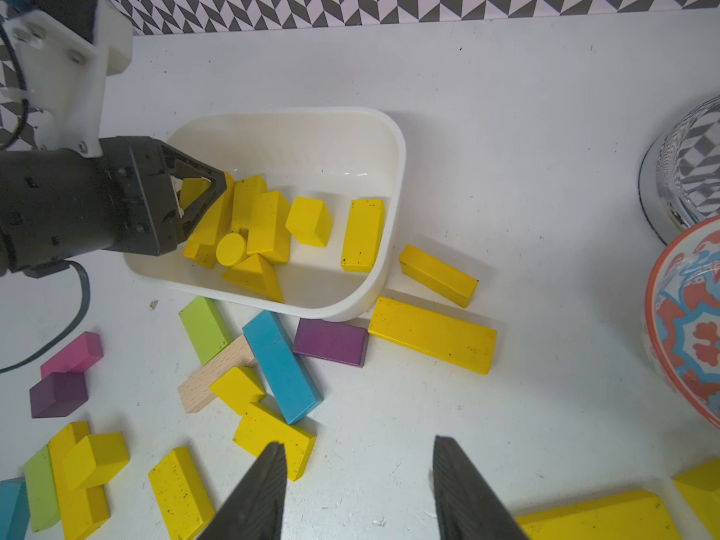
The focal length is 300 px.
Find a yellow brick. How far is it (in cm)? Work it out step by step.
Position in the image: (262, 428)
Edges: (241, 421), (308, 460)
Span in pixels = sqrt((308 - 241)**2 + (460 - 421)**2) = 78 px
Physical span ~ 6.1 cm
Distance from the camera = focal length * physical span / span in pixels = 300 * 6.1 / 78 = 23.5 cm
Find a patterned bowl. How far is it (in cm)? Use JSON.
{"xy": [685, 319], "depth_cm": 19.4}
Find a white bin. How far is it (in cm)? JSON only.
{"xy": [328, 154], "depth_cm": 29.1}
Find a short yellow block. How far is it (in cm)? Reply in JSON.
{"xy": [460, 342], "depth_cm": 22.1}
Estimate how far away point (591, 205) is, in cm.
24.3
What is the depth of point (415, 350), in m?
0.231
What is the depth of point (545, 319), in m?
0.225
